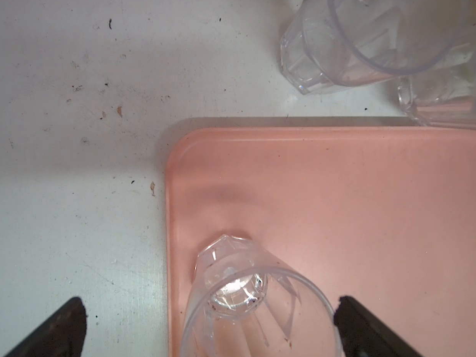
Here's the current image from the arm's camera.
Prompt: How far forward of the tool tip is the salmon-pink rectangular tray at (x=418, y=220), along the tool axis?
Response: Around 0.13 metres to go.

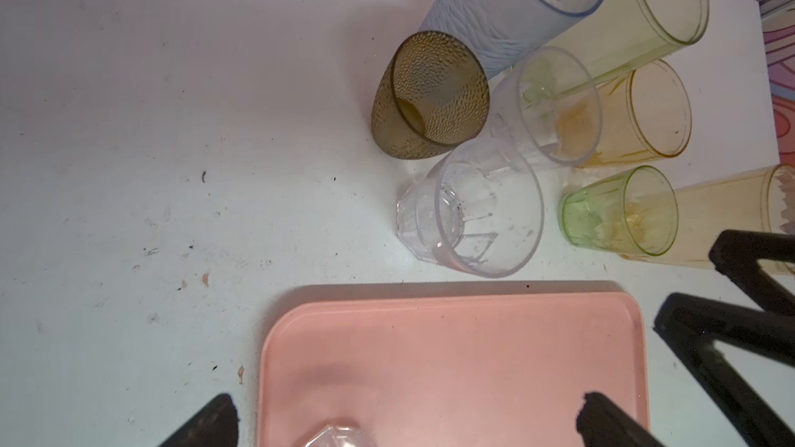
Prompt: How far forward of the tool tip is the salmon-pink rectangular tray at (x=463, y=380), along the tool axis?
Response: Around 0.15 metres to go.

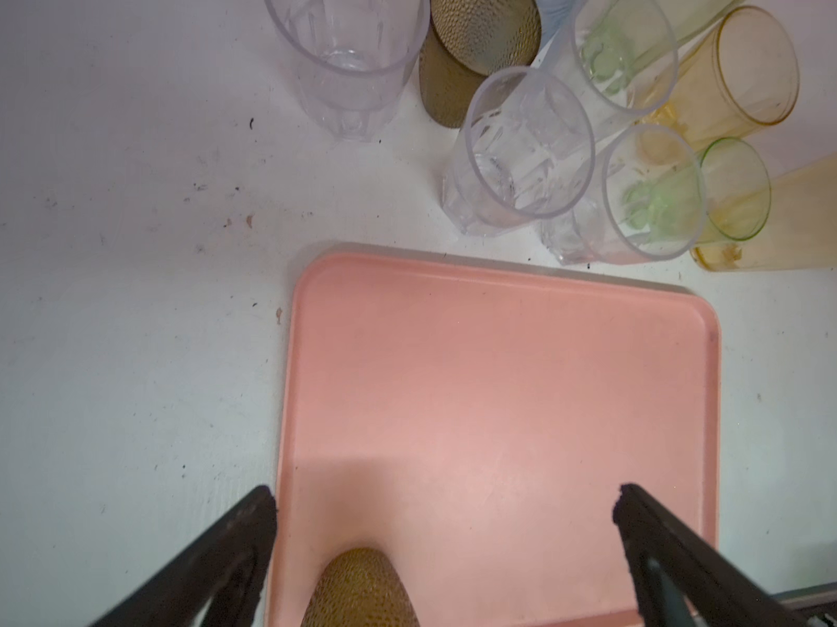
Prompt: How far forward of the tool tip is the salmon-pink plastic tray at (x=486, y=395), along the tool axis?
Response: Around 0.16 metres to go.

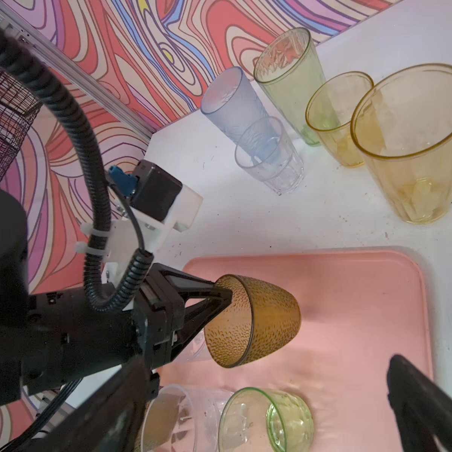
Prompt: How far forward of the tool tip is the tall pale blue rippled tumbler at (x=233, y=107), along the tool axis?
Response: Around 0.33 metres to go.

